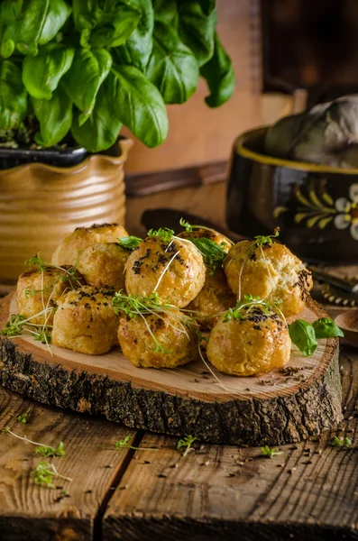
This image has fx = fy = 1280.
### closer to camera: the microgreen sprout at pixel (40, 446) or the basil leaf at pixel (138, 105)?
The microgreen sprout

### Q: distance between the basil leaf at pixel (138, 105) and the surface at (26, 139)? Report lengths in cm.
Around 10.2 centimetres

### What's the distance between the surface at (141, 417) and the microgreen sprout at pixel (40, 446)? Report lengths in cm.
Around 5.8 centimetres

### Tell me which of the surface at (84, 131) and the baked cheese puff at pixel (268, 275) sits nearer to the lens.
The baked cheese puff at pixel (268, 275)

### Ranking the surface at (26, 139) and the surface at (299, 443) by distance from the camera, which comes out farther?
The surface at (26, 139)

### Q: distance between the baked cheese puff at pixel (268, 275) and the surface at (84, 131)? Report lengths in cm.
Around 21.0 centimetres

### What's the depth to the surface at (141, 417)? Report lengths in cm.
Around 71.6 centimetres

